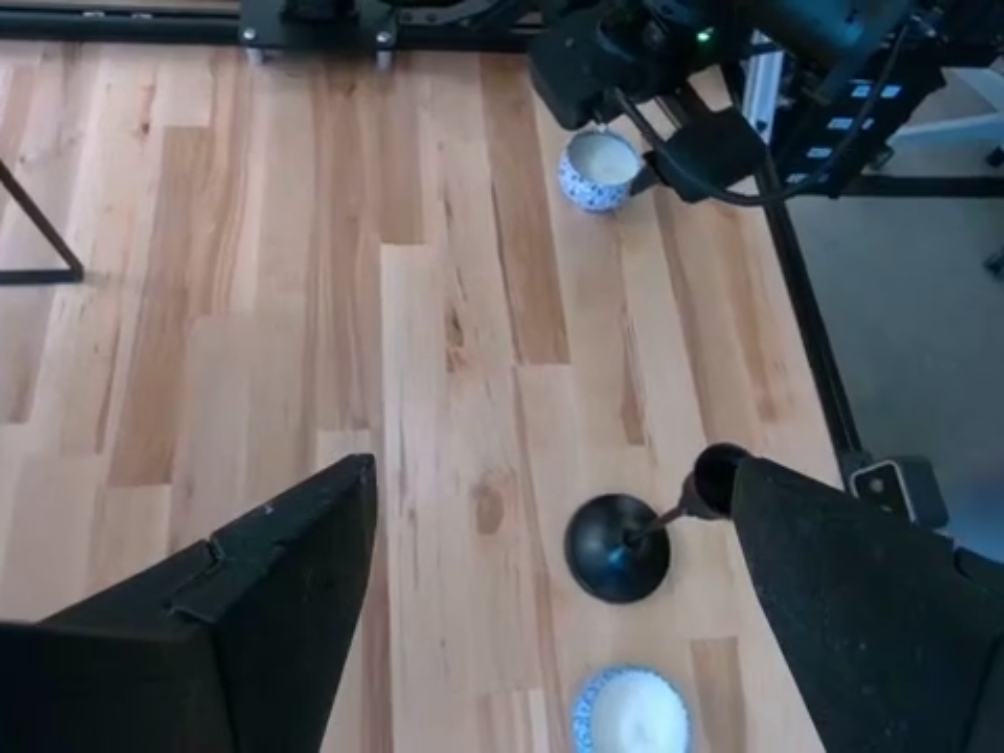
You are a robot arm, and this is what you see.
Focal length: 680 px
(1) Does the blue patterned candle jar at [599, 164] surpass 13 cm in width? Return JSON.
Solution: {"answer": false}
(2) How far would I have to move to get from the blue patterned candle jar at [599, 164] to the corner candlestick holder at [615, 540] in a straight line? I need it in centimeters. Return JSON.
Solution: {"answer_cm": 29}
(3) distance camera the corner candlestick holder at [615, 540]
I need it in centimeters. Return JSON.
Solution: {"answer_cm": 42}
